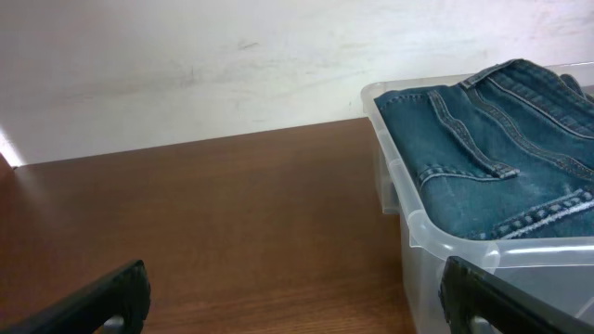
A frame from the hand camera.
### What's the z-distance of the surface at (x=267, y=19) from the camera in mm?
533 mm

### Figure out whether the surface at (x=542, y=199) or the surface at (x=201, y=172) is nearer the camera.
The surface at (x=542, y=199)

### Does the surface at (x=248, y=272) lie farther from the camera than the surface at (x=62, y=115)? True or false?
False

